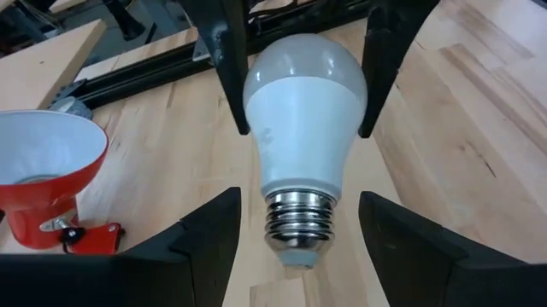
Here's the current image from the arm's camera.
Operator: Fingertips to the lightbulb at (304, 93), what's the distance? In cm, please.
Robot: 4.4 cm
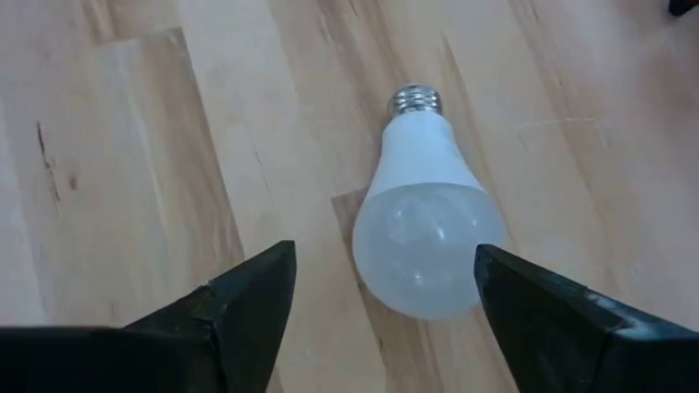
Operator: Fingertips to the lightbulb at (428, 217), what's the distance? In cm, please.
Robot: 2.4 cm
